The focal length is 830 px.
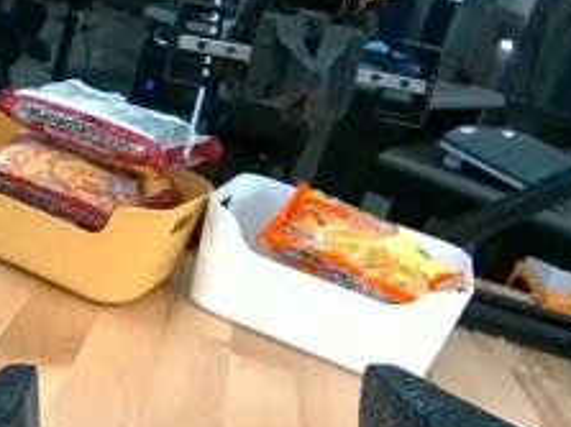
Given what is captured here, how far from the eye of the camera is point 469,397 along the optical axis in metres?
0.652

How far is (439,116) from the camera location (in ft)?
4.232

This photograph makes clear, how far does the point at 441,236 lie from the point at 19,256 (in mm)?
399

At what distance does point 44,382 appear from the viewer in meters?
0.460

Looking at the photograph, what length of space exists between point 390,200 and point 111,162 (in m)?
0.687

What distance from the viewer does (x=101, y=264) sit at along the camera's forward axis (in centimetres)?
56.8

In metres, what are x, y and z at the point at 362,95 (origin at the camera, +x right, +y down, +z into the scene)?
(0.050, -0.082, 0.609)

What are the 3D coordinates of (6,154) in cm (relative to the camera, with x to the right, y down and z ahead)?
(-20.1, -4.3, 57.4)

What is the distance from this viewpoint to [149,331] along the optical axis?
0.572 m

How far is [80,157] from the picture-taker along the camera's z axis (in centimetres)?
59.8

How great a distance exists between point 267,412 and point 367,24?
0.949 feet

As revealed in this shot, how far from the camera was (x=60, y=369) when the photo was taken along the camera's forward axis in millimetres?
479

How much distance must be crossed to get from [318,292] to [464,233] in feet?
0.822

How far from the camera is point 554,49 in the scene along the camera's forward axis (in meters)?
3.841

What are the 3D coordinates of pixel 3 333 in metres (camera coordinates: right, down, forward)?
(-0.176, 0.075, 0.494)

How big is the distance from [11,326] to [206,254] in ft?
0.535

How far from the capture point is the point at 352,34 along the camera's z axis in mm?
585
